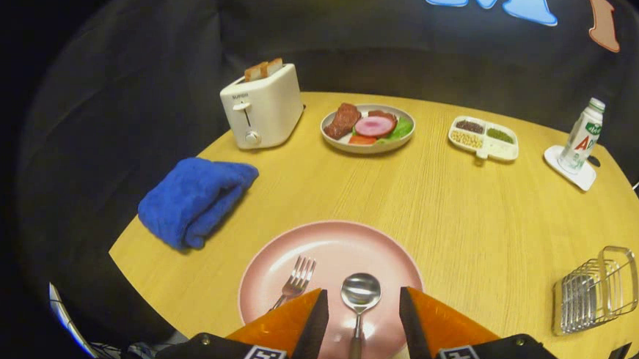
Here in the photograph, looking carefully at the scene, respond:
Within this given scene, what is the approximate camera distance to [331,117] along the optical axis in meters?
0.554

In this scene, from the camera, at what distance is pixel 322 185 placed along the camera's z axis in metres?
0.404

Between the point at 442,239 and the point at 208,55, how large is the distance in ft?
3.117

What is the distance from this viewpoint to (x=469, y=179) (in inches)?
13.84

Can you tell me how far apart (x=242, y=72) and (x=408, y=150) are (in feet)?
2.520

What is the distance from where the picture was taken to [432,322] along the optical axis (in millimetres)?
84

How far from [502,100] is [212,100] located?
977 mm

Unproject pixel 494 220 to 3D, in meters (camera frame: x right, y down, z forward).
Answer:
(0.258, 0.068, 0.276)

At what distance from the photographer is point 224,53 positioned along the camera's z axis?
73.5 centimetres

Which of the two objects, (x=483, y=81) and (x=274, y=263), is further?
(x=483, y=81)

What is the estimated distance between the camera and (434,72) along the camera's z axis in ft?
1.809

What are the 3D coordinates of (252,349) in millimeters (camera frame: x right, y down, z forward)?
(-31, 72, 64)

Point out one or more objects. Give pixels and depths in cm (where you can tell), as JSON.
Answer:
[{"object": "divided snack tray", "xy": [484, 138], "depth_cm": 42.0}, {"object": "bottle", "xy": [582, 137]}, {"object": "wire cutlery holder", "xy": [596, 289]}, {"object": "pink plate", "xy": [334, 250], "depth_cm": 28.7}, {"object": "white toaster", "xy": [262, 106], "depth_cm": 43.8}, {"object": "table", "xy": [466, 217], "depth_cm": 29.5}]

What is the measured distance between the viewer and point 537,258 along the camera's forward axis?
203 mm

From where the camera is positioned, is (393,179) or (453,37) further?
(453,37)

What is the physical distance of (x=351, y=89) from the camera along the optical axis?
0.724 meters

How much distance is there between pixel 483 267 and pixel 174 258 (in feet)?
1.559
